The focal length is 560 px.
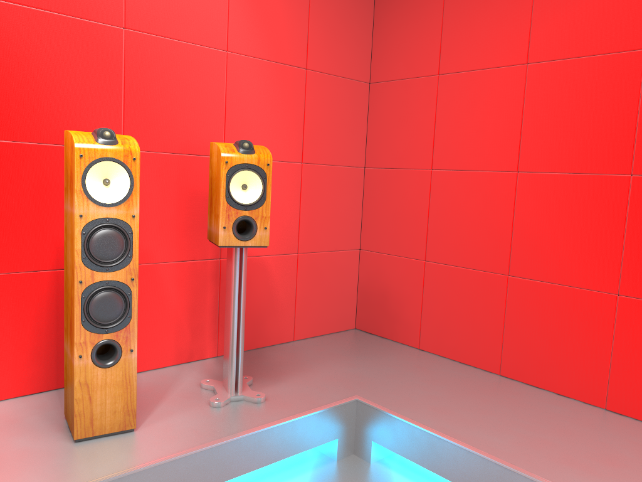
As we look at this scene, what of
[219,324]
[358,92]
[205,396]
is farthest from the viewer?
[358,92]

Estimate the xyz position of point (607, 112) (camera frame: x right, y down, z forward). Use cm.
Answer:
(120, -54, 234)

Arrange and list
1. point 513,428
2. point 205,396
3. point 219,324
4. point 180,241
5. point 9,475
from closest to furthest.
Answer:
1. point 9,475
2. point 513,428
3. point 205,396
4. point 180,241
5. point 219,324

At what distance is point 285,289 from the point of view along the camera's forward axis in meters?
3.06

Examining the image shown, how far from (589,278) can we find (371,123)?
1.52m

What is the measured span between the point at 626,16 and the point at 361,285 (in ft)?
6.36

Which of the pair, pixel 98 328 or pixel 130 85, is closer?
pixel 98 328

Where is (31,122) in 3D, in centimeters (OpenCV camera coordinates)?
(-110, -45, 212)

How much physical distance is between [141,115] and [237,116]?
0.50 metres

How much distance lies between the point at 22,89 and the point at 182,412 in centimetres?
136

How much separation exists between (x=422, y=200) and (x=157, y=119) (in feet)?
4.77

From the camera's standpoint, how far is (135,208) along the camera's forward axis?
1874mm

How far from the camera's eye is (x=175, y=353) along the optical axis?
2650mm

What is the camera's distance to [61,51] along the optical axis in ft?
7.09

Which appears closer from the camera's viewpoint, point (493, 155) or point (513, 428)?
point (513, 428)

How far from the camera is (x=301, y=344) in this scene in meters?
3.10

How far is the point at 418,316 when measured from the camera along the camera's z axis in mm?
3112

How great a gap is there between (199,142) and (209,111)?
0.16 meters

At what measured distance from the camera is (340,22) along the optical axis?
3.11 meters

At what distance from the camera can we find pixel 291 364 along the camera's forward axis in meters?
2.76

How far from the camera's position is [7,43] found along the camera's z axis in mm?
2036

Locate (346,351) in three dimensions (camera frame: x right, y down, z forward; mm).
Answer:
(138, 598, 3020)
